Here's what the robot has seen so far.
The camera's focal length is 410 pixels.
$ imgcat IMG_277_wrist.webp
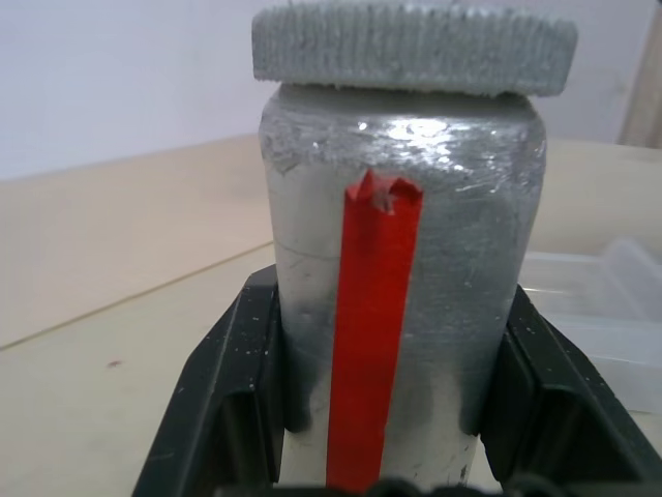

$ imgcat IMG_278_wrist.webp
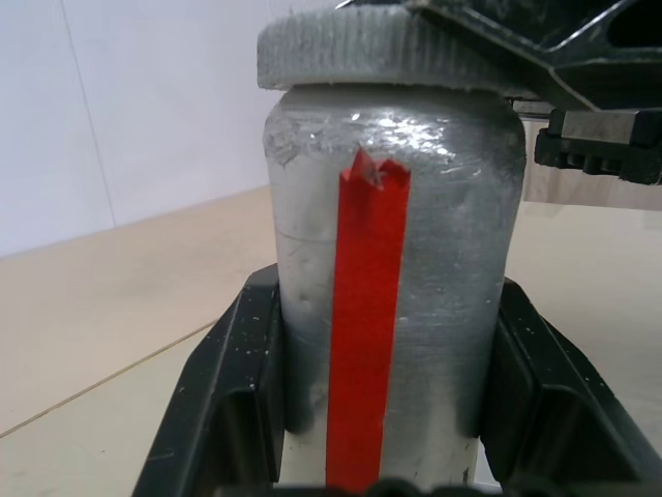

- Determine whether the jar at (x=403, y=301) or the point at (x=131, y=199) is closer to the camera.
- the jar at (x=403, y=301)
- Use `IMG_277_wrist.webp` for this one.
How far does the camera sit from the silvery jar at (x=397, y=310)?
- ~5.7 centimetres
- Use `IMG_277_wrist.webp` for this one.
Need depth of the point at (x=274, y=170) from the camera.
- ~6.2 centimetres
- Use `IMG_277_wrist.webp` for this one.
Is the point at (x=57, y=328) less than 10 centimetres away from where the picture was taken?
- no
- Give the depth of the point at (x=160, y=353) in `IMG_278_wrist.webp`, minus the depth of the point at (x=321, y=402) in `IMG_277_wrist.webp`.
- 22.6 centimetres
